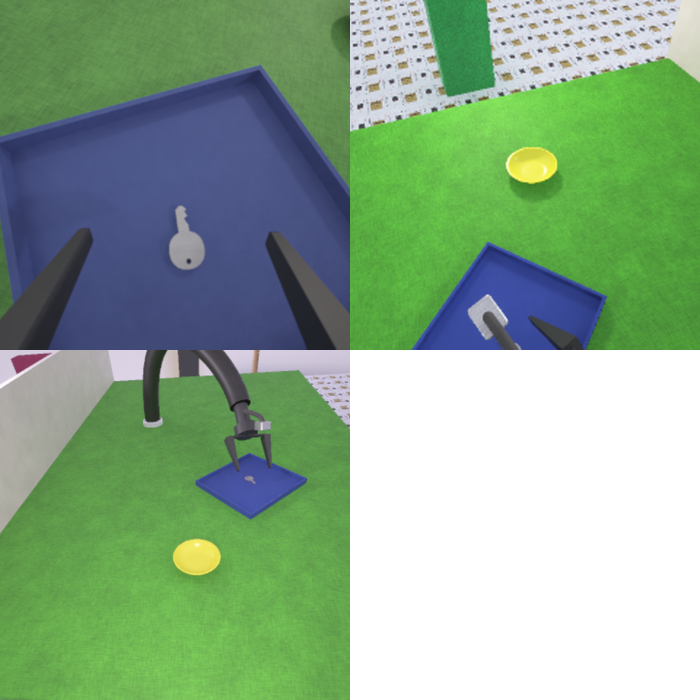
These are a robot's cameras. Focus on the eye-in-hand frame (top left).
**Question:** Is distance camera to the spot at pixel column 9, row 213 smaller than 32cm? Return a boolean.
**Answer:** True

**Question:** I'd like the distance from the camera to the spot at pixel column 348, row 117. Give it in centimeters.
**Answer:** 21.8cm

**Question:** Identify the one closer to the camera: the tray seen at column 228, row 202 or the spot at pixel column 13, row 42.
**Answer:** The tray seen at column 228, row 202

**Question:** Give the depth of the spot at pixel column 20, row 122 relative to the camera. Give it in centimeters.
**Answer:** 17.9cm

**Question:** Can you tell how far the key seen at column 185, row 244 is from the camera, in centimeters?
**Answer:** 15.1cm

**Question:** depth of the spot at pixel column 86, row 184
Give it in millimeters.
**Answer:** 162mm

